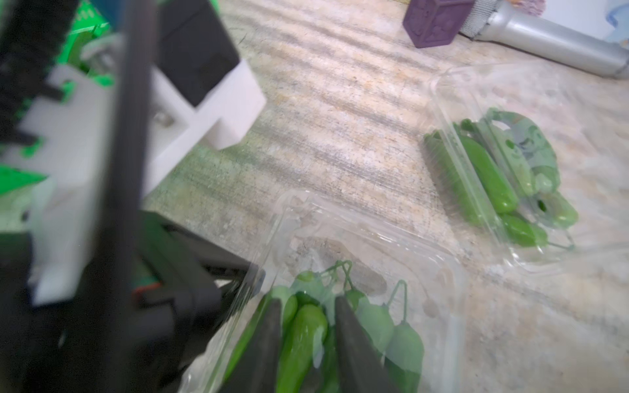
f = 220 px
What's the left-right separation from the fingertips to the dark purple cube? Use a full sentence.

The left/right displacement of the dark purple cube relative to the tool tip is 16.1 cm to the right.

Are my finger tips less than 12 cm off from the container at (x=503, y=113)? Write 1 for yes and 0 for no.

0

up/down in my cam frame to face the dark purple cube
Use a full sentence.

Aiming the end effector at the dark purple cube requires, in the camera image, a move up.

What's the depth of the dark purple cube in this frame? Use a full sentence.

From the lens, the dark purple cube is about 28.4 cm away.

